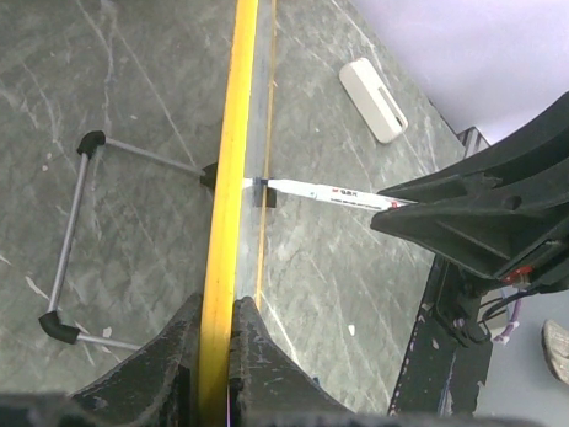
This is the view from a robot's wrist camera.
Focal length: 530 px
Point to a marker. Answer: (333,197)
